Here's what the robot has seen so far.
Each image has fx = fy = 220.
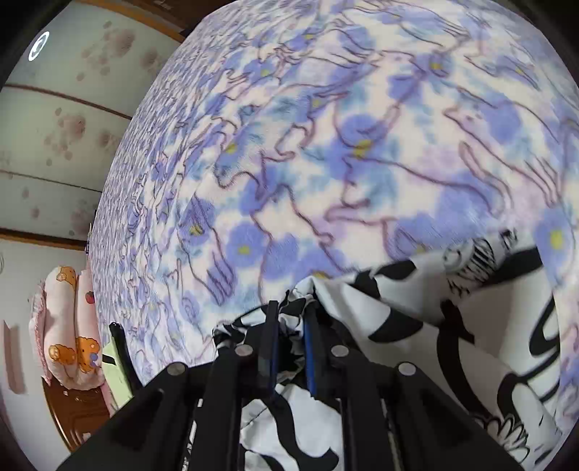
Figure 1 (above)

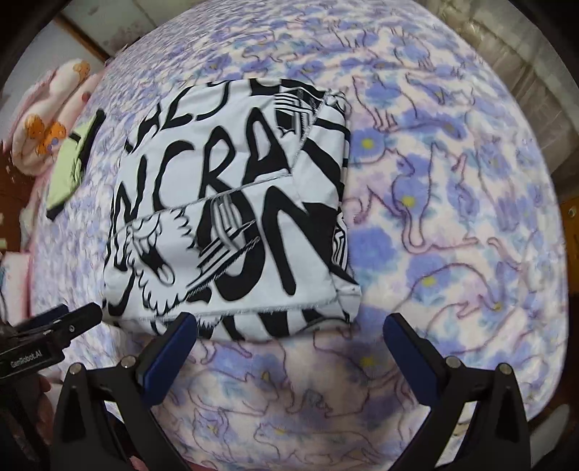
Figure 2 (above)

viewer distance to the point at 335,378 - 18.5 centimetres.
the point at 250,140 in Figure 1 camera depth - 20.3 centimetres.
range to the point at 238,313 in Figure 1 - 19.2 centimetres.
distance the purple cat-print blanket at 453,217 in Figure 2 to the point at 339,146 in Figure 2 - 13.5 centimetres.
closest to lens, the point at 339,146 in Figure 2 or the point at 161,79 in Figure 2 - The point at 339,146 in Figure 2.
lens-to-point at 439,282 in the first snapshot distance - 10.5 centimetres.
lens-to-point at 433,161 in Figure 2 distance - 18.9 centimetres.
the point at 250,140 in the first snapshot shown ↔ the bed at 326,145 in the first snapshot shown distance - 8.4 centimetres.
